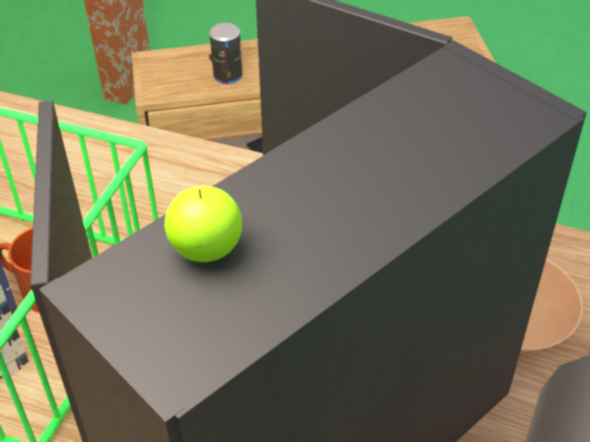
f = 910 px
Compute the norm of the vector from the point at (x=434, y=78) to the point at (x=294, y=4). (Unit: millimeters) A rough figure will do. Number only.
208
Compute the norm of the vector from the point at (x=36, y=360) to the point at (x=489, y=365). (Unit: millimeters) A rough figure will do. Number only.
520
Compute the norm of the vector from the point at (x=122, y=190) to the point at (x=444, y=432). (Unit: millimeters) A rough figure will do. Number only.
543
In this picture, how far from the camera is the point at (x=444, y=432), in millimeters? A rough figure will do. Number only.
1065
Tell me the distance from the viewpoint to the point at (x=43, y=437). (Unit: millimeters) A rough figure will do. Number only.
1113
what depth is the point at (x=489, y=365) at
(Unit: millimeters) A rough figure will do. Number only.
1045
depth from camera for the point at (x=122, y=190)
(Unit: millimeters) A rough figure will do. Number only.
1261
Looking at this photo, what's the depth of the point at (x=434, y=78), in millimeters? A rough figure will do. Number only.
890
